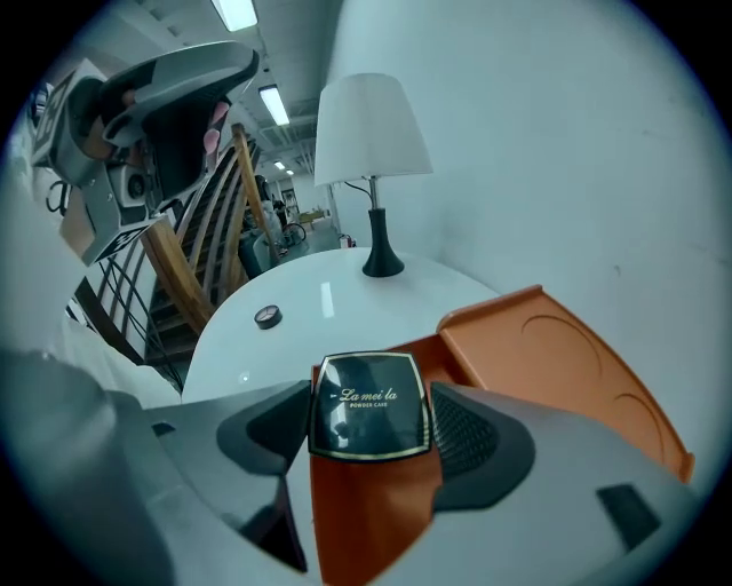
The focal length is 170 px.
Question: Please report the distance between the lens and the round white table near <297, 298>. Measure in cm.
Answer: Approx. 33.4 centimeters

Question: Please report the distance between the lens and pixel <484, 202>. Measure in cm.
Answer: Approx. 24.7 centimeters

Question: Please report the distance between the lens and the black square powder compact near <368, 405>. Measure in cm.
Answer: Approx. 8.3 centimeters

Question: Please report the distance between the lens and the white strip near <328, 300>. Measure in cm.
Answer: Approx. 31.3 centimeters

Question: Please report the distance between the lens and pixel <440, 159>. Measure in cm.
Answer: Approx. 30.8 centimeters

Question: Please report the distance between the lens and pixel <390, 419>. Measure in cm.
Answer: Approx. 7.8 centimeters

